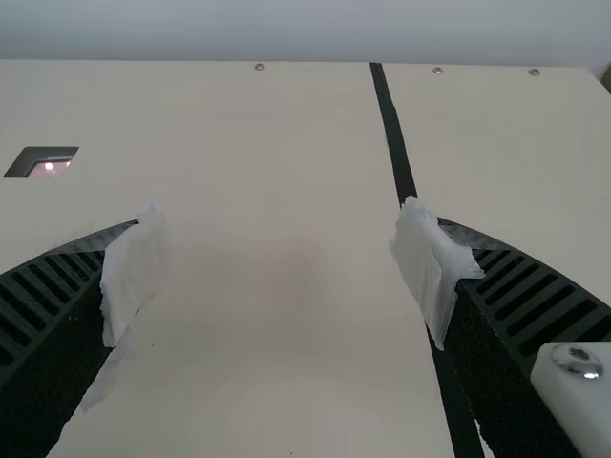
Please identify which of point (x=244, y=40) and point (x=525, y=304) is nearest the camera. Point (x=525, y=304)
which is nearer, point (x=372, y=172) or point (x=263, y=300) Point (x=263, y=300)
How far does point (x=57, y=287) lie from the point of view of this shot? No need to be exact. 79 mm
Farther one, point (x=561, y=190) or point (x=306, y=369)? Point (x=561, y=190)
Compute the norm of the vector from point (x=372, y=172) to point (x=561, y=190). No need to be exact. 197 mm
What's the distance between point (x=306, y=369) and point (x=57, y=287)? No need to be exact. 218 mm
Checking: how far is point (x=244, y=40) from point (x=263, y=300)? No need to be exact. 438 mm
